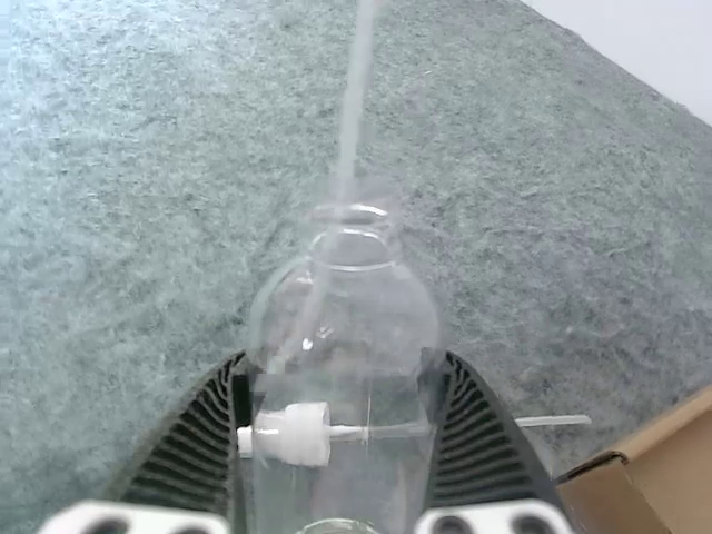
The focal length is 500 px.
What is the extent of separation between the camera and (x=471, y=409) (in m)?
0.105

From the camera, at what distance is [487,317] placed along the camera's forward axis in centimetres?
24.7

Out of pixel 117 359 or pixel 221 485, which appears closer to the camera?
pixel 221 485

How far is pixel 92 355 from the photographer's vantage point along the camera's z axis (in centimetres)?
21.0

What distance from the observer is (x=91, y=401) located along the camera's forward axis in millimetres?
201

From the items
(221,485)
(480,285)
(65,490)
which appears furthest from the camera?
(480,285)

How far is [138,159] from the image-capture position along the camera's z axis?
0.870ft

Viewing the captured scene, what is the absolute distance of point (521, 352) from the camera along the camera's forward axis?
0.240 meters

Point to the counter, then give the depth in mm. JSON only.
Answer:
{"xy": [122, 167], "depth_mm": 261}

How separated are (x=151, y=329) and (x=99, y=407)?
0.120 ft

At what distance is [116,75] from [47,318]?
0.157 meters

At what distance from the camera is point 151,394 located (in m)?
0.205

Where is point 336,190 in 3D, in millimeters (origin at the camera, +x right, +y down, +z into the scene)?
(-15, -41, 263)

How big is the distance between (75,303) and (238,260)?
0.072m

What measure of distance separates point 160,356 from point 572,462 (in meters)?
0.179

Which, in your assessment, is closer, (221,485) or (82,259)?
(221,485)

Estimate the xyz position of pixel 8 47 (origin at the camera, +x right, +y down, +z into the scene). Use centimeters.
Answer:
(-21.5, -13.3, 30.0)

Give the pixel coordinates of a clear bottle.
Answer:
(345,296)

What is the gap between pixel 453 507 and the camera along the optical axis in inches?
3.18
